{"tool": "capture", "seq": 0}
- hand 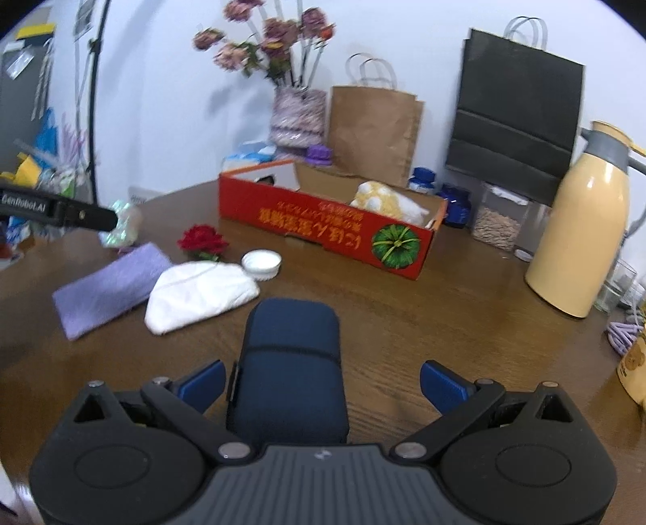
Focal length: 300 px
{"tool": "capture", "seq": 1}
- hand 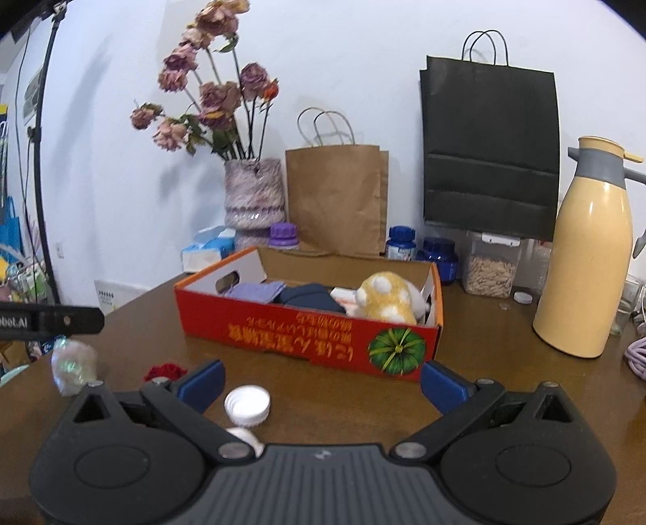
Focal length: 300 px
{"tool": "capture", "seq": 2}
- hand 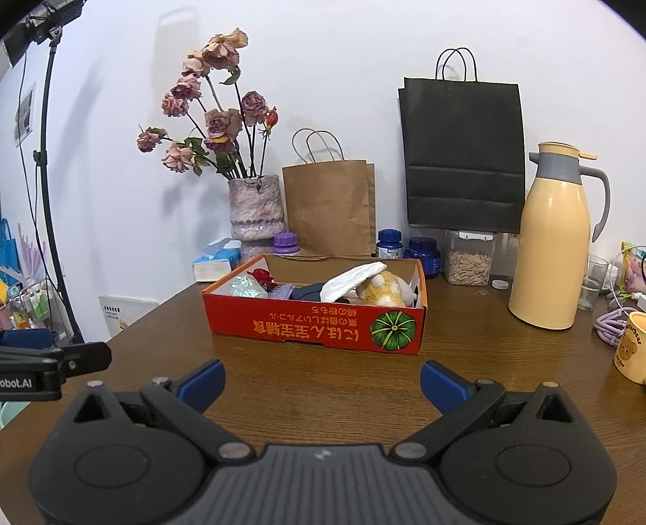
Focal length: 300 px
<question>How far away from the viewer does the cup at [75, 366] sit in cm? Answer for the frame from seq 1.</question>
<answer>Roughly 23.1 centimetres</answer>
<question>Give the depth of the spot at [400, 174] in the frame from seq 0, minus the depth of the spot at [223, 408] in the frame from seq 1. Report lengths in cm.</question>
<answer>34.4 centimetres</answer>
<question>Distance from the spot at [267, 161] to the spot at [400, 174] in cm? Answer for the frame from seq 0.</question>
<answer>Roughly 32.5 centimetres</answer>
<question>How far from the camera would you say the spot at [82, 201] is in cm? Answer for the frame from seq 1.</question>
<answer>Roughly 91.2 centimetres</answer>
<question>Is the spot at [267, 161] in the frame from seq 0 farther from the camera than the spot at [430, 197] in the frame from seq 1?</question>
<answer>Yes</answer>
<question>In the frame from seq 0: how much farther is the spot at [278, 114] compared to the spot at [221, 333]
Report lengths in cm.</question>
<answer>Roughly 35.2 centimetres</answer>
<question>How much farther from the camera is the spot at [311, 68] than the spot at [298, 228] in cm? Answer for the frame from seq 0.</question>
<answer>Roughly 21.3 centimetres</answer>
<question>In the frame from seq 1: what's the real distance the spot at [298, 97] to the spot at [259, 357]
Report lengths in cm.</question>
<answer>Roughly 56.4 centimetres</answer>
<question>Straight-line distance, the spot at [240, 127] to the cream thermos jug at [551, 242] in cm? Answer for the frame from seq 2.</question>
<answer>Roughly 61.6 centimetres</answer>
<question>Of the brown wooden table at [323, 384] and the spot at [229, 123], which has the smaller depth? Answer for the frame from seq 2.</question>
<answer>The brown wooden table at [323, 384]</answer>
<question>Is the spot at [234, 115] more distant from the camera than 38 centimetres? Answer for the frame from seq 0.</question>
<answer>Yes</answer>
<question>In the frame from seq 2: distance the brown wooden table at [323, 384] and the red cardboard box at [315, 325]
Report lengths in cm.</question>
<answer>Roughly 8.8 centimetres</answer>
